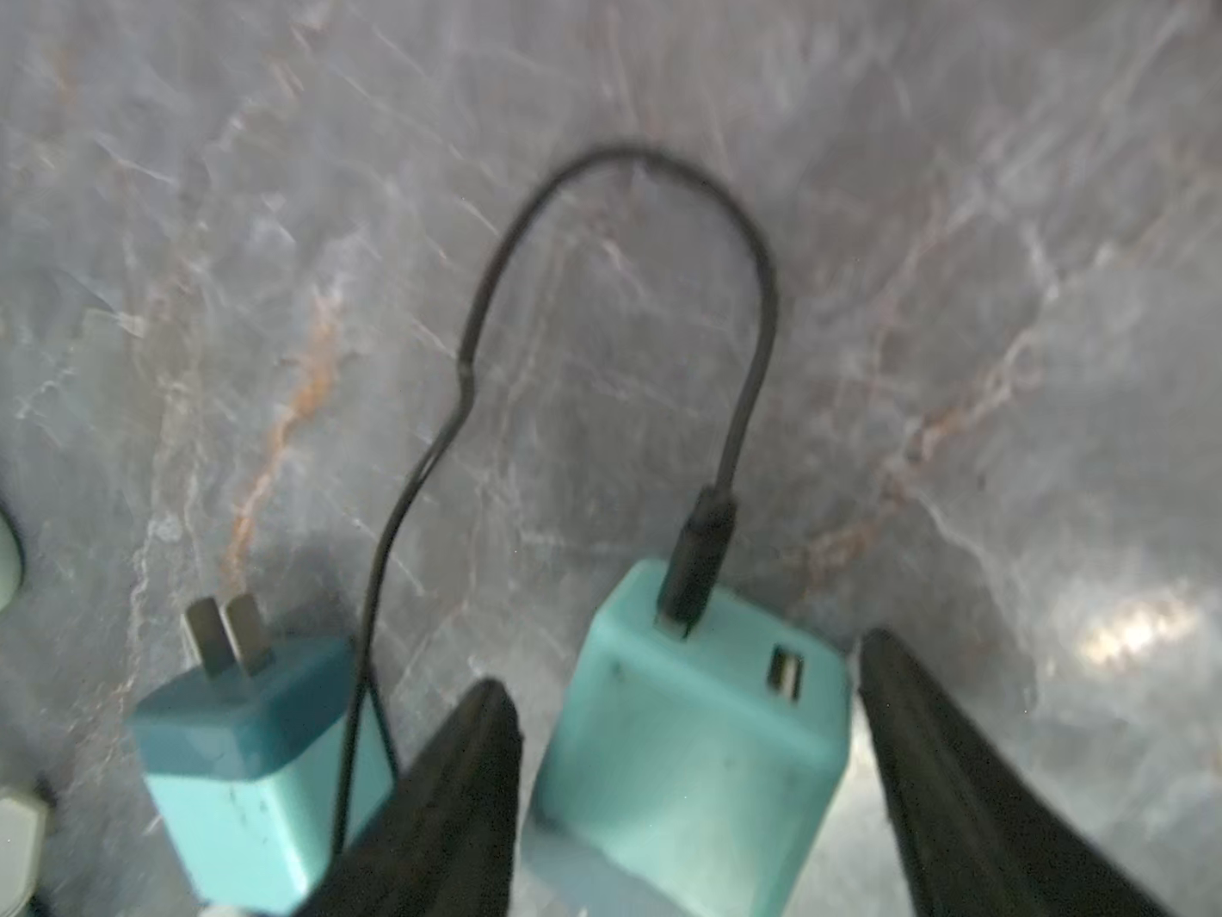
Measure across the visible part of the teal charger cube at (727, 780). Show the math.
Actual span ~ 3.9 cm
Edges: (563, 709), (821, 821)
Span in pixels = sqrt((821 - 563)**2 + (821 - 709)**2) = 281 px
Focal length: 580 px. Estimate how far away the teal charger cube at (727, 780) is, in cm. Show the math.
Distance from the camera = focal length * actual span / span in pixels = 580 * 3.9 / 281 = 8.0 cm
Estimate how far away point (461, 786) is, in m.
0.070
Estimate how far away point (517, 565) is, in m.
0.122
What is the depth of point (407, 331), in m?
0.126
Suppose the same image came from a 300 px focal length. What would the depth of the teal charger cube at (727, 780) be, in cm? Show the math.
Distance from the camera = focal length * actual span / span in pixels = 300 * 3.9 / 281 = 4.2 cm
